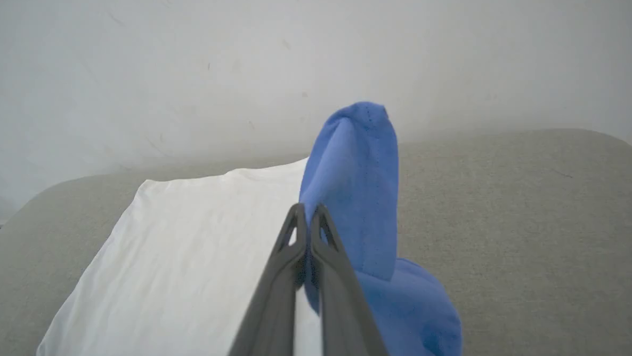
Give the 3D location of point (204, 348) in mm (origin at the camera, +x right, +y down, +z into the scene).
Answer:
(-100, 152, 229)

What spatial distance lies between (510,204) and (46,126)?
0.94m

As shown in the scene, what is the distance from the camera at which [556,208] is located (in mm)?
271

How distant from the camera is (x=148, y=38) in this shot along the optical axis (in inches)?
16.80

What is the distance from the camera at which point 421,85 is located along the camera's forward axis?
444 mm

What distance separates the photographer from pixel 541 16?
0.35 m

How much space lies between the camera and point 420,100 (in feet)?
1.52

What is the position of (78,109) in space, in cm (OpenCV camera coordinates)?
(-53.0, -15.4, 55.7)

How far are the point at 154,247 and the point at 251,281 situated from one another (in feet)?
0.50

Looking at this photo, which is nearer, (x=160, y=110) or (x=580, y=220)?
(x=580, y=220)

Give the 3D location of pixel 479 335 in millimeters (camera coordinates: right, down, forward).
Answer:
(127, 123, 203)

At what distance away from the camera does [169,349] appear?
0.23 meters

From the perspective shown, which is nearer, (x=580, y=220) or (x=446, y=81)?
(x=580, y=220)

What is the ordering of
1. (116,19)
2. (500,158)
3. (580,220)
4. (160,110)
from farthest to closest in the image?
(160,110)
(116,19)
(500,158)
(580,220)

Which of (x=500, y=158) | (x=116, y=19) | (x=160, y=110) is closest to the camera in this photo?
(x=500, y=158)

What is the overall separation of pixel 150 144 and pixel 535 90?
786mm

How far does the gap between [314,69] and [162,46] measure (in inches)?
10.34

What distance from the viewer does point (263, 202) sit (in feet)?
1.14

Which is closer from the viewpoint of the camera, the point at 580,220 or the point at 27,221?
the point at 580,220

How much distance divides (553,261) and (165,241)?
41.7 centimetres

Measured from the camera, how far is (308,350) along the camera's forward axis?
214 mm

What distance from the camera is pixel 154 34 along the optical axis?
421 mm

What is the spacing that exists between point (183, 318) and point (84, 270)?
188 mm
